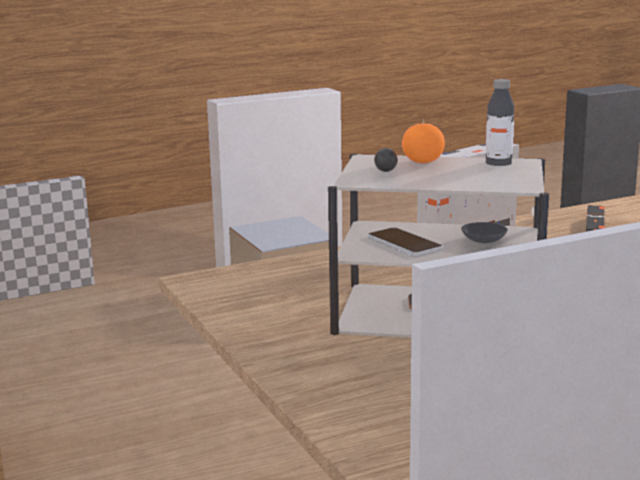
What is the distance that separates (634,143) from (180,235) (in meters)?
2.197

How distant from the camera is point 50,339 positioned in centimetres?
377.4

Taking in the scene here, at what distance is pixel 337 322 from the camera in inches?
73.27

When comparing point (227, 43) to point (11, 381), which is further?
point (227, 43)

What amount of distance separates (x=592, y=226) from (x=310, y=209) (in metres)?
2.147

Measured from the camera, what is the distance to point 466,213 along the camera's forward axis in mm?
2330

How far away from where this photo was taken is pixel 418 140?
1895 millimetres

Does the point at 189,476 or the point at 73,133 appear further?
the point at 73,133

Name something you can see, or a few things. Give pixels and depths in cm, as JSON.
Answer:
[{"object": "bottle", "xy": [500, 125], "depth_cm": 188.1}, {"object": "bowl", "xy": [484, 231], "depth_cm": 195.2}]

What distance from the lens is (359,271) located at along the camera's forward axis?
7.195 ft

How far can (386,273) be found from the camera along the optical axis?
2.178m

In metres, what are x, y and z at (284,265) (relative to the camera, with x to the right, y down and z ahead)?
(-0.080, 0.057, 2.239)

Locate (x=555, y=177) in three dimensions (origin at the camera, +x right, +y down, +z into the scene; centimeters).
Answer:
(138.5, -36.8, 587.1)

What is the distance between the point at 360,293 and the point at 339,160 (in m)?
2.365

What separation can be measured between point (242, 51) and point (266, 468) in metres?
3.040

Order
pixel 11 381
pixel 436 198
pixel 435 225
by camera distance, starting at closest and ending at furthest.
pixel 435 225 → pixel 436 198 → pixel 11 381

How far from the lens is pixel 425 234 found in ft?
6.449

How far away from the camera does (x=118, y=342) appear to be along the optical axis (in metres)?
3.735
